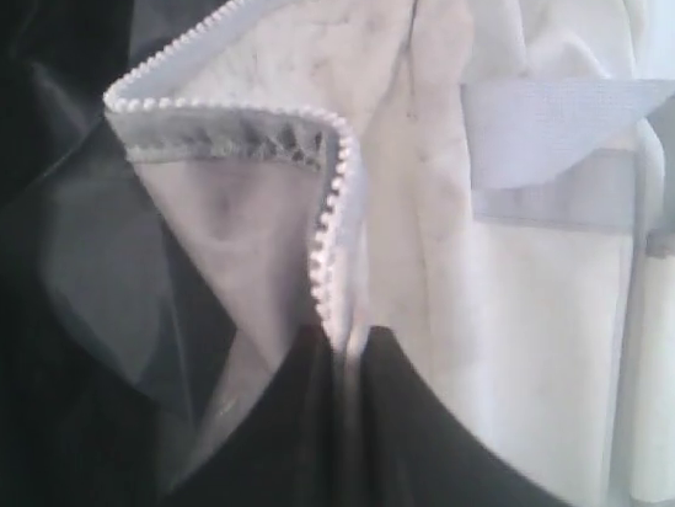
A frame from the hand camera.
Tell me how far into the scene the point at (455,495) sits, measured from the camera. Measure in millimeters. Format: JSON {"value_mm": 67}
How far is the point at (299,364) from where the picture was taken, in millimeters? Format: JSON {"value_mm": 99}
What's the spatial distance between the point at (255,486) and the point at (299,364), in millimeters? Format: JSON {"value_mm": 31}
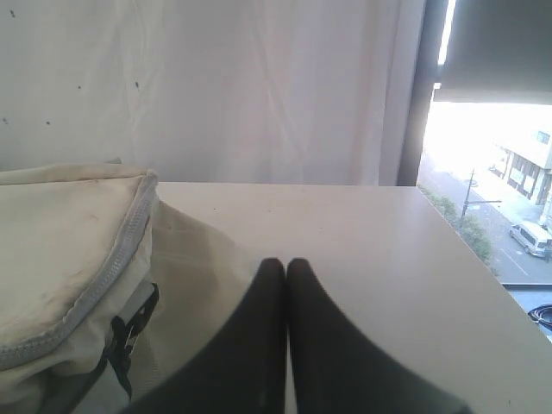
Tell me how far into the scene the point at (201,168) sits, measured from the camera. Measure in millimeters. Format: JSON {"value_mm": 778}
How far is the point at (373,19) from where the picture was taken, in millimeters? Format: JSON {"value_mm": 681}
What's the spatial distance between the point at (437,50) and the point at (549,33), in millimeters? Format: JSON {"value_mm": 228}
